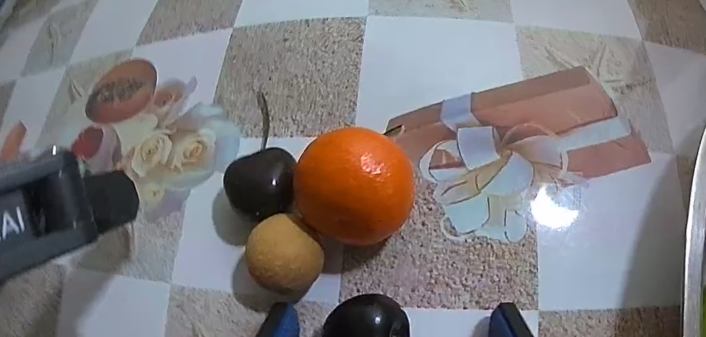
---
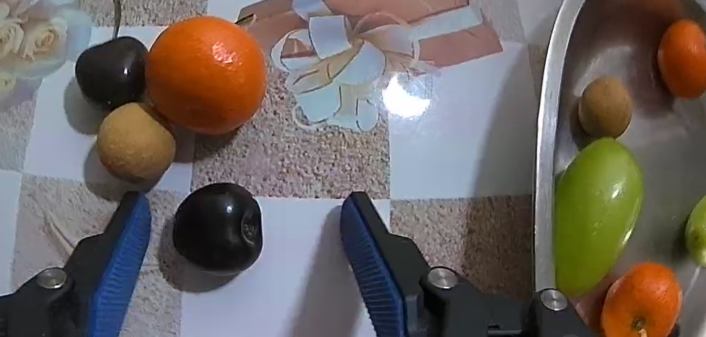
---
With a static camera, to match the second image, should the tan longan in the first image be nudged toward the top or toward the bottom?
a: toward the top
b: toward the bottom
a: toward the top
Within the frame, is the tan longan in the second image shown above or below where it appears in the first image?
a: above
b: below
a: above
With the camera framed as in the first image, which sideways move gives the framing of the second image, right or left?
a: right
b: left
a: right
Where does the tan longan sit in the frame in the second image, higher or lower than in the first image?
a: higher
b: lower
a: higher
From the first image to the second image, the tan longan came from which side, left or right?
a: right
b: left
a: right
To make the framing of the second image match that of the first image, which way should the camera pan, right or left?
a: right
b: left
b: left
